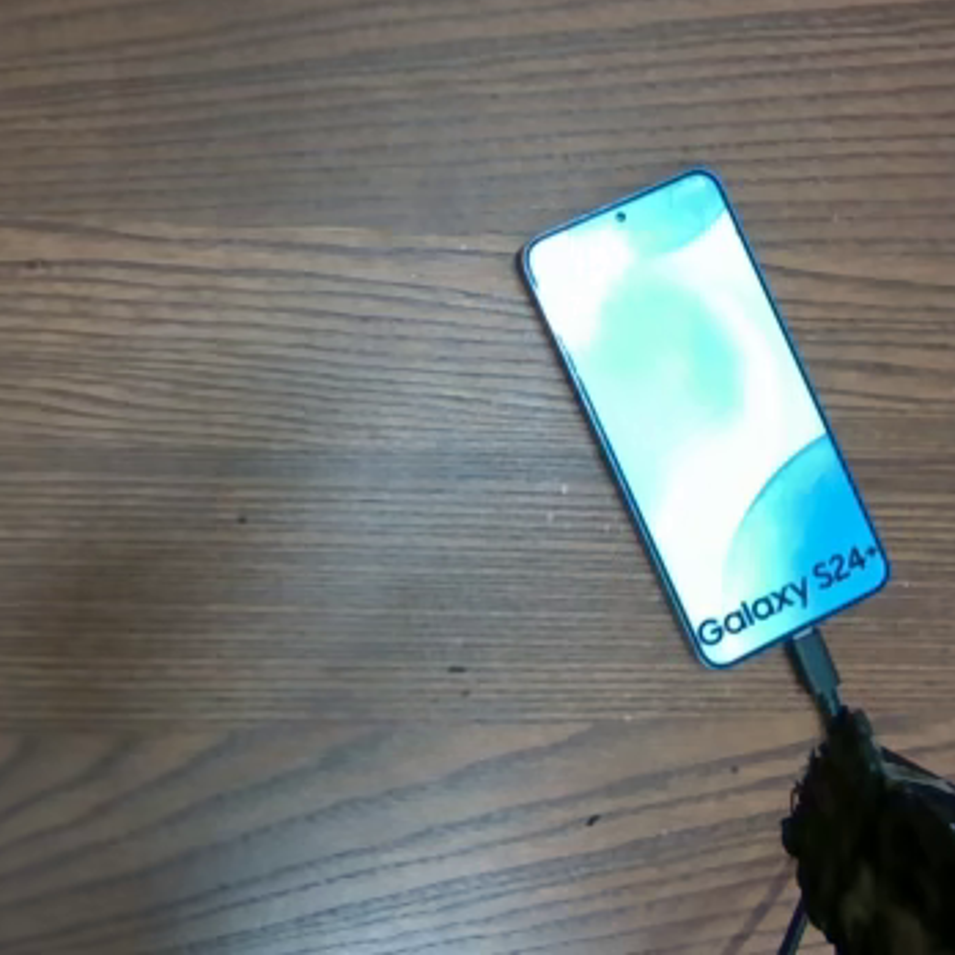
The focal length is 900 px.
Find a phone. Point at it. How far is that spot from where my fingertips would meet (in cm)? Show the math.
Where the fingertips would meet: pixel (386, 777), depth: about 9.5 cm
Phone: pixel (646, 281), depth: about 29.7 cm
Forward = object depth - fingertip depth = 29.7 - 9.5 = 20.2 cm
Right of the fingertips: about 8.5 cm
Down from the fingertips: about -9.4 cm
Total distance = sqrt(forward^2 + right^2 + down^2) = sqrt(20.2^2 + 8.5^2 + (-9.4)^2) = 23.8 cm
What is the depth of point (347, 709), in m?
0.290
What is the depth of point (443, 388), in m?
0.297
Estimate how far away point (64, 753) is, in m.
0.280
